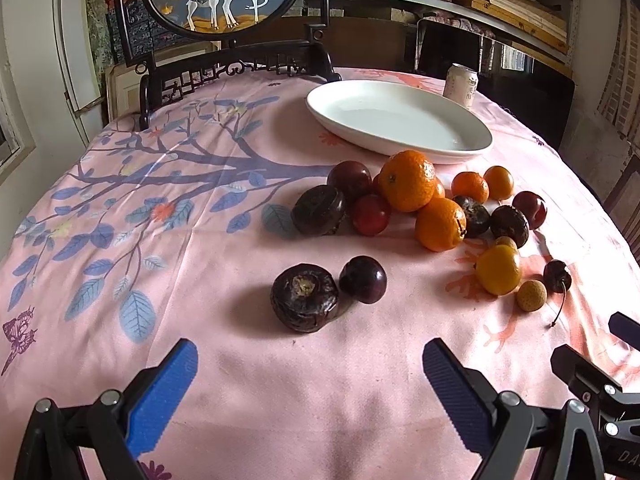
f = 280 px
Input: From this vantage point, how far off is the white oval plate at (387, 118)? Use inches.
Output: about 13.7 in
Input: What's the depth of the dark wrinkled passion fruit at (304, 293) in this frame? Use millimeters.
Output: about 156 mm
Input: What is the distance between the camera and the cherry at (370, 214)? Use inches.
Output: about 7.7 in
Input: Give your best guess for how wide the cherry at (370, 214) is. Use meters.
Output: about 0.031 m
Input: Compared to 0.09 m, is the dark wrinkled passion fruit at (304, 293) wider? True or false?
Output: false
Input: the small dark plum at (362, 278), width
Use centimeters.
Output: about 2.8 cm
